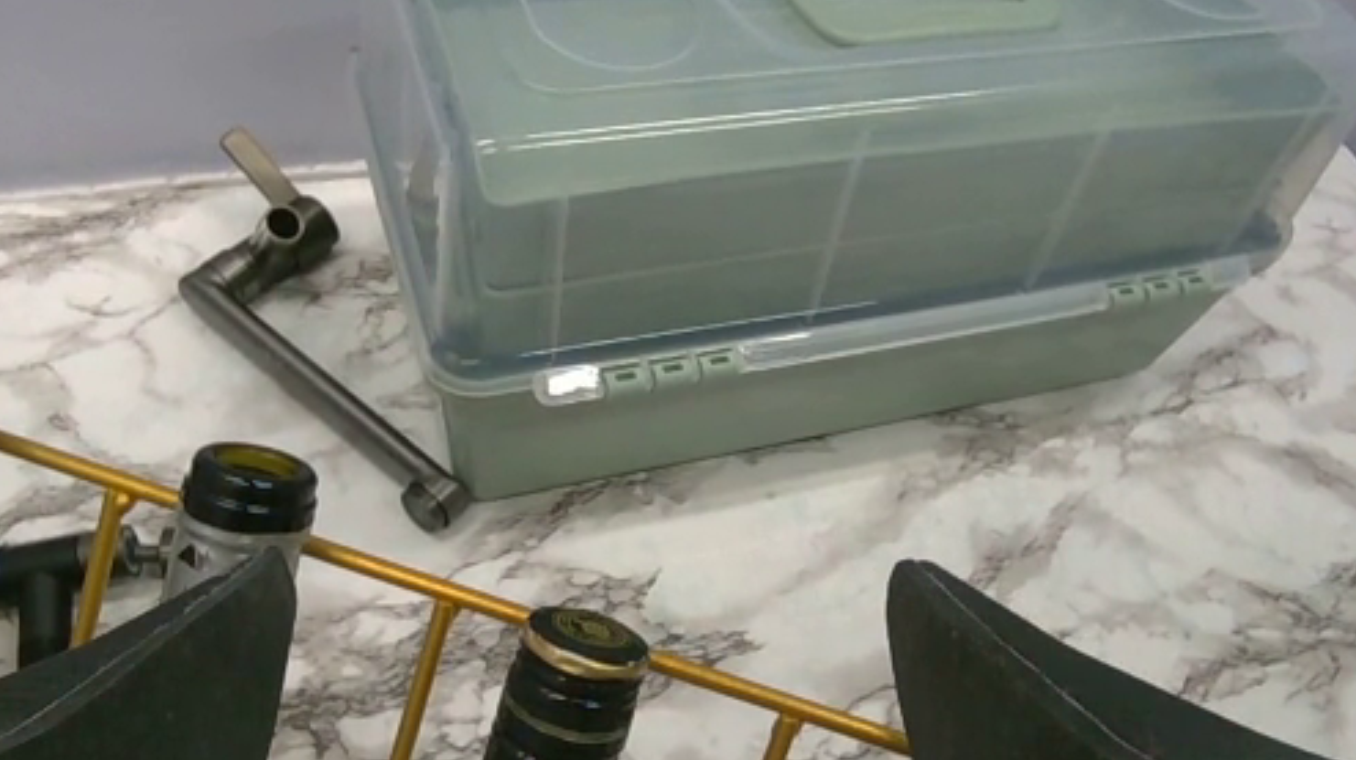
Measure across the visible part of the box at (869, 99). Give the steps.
Real size ≈ 42.3 cm
Edge pixels: (376, 193), (1338, 10)
Apparent size = √((1338 - 376)² + (193 - 10)²) = 979 px
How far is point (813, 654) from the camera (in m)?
0.49
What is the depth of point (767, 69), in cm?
38.4
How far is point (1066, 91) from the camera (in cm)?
40.6
